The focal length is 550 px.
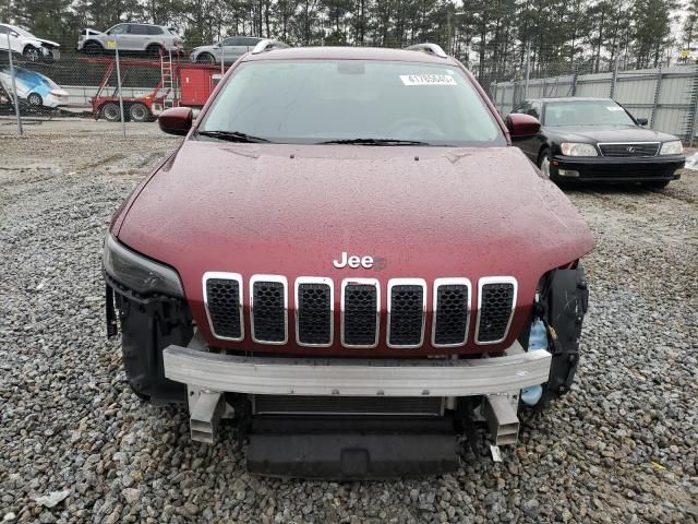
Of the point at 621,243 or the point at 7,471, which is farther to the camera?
the point at 621,243

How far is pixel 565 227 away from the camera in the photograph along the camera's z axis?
6.83 feet

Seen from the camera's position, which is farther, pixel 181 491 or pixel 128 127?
pixel 128 127

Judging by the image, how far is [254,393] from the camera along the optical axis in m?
1.80

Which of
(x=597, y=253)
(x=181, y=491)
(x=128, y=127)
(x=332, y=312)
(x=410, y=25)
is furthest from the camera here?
(x=410, y=25)

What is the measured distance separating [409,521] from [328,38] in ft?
146

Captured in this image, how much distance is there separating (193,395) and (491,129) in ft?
6.91

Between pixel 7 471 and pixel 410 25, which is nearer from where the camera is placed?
pixel 7 471

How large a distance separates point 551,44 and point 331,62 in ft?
150

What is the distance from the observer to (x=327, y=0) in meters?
43.1

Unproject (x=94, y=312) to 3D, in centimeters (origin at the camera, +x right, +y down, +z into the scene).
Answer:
(-173, 35, 375)

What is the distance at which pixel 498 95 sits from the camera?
2550cm

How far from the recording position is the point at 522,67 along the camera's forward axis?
2295 cm

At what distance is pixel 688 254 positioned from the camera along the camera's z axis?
5.53 m

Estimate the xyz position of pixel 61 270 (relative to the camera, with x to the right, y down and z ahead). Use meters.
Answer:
(-2.43, 0.07, 4.66)

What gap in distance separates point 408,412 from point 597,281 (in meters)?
3.29

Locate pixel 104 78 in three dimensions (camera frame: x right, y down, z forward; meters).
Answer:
(-10.42, -7.82, 23.47)

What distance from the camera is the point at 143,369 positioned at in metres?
2.02

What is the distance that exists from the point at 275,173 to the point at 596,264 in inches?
152

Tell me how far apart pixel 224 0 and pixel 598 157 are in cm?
4296

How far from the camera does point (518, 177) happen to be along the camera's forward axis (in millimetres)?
2445

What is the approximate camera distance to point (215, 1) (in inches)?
1737

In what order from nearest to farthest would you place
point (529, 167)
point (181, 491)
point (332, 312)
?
point (332, 312) < point (181, 491) < point (529, 167)
